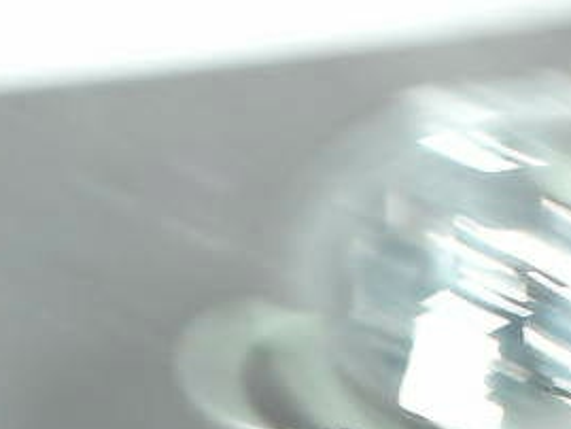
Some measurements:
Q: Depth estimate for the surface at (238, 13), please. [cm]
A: Maybe 81.7 cm.
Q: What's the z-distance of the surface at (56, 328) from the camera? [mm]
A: 532 mm or so.
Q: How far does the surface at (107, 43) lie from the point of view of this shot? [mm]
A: It's about 803 mm away.
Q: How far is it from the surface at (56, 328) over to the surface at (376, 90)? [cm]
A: Straight line: 35.6 cm.
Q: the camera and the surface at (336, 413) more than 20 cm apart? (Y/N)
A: Y
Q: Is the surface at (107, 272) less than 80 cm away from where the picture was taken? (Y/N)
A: Y
